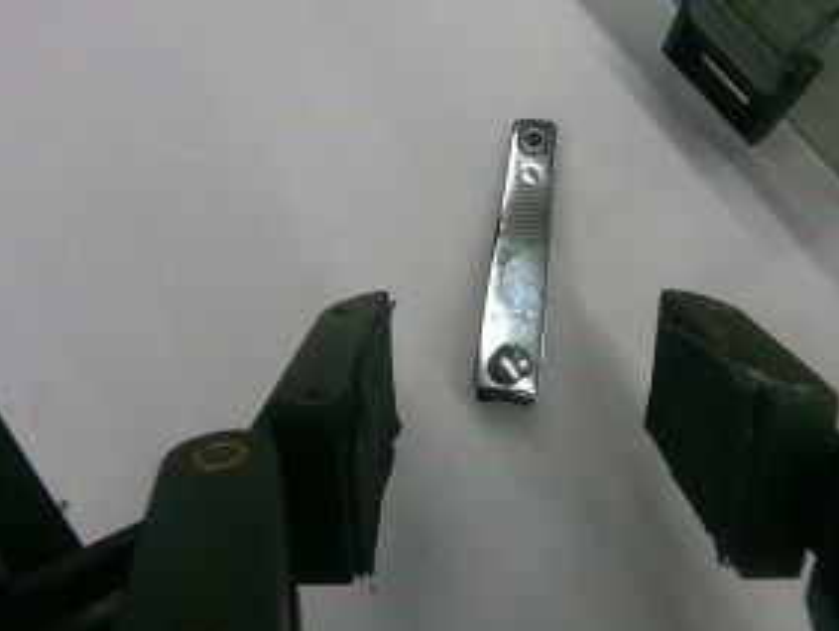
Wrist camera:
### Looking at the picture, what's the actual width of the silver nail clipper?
~1.0 cm

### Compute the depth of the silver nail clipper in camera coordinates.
~12.2 cm

